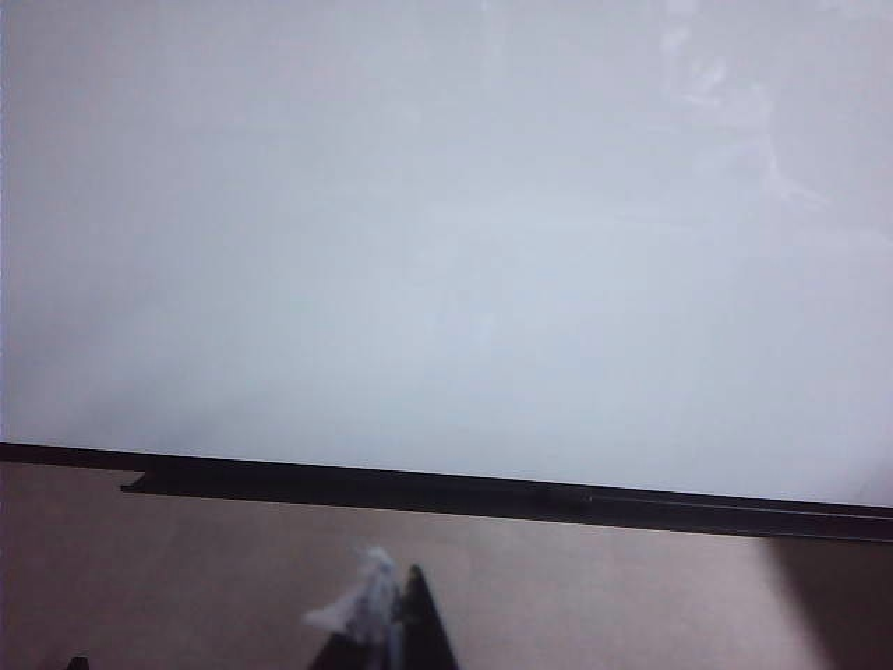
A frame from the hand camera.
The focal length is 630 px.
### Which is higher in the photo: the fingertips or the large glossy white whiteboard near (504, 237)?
the large glossy white whiteboard near (504, 237)

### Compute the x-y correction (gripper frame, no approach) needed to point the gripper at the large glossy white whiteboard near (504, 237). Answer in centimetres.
3.5 cm to the right and 5.6 cm down

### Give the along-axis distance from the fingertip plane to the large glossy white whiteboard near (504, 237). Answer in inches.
about 12.1 in

